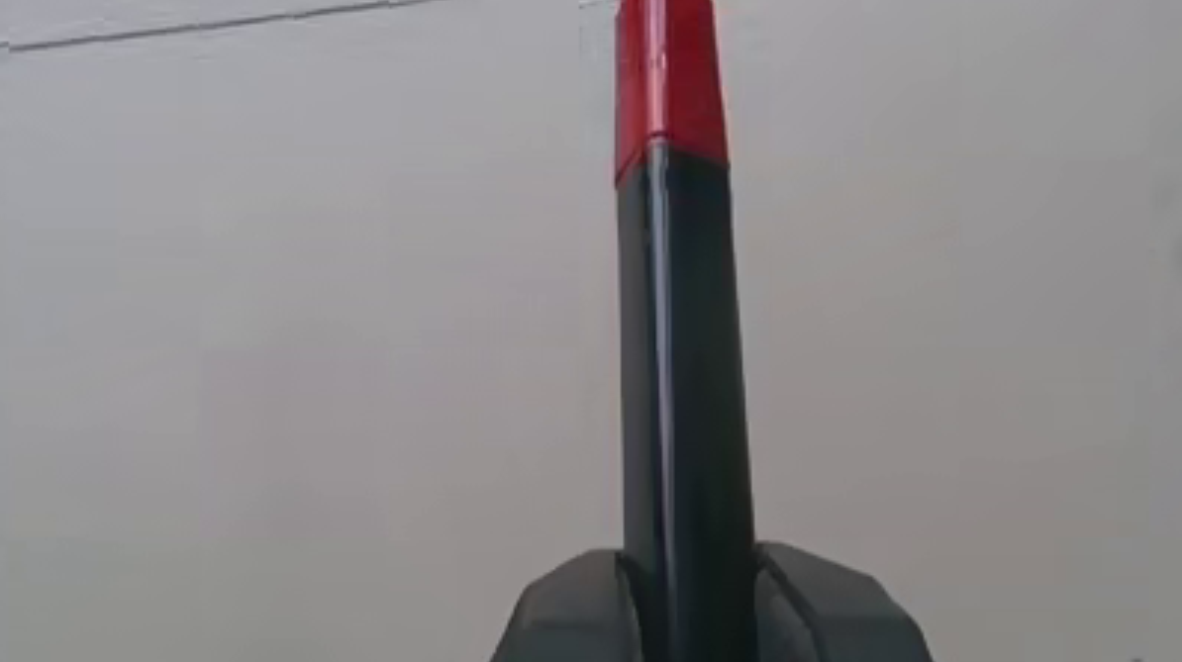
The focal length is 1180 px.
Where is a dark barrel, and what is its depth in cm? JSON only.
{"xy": [687, 431], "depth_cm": 9.5}
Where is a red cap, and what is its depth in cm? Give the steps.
Pixel: (669, 60)
Edge pixels: (616, 63), (717, 63)
Size in the image = 717 - 616 = 101 px
True size ≈ 1.0 cm
Depth = focal length * true size / size in the image = 1180 * 1.0 / 101 = 11.7 cm
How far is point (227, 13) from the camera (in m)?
0.25
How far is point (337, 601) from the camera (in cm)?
16.5
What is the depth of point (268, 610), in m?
0.16
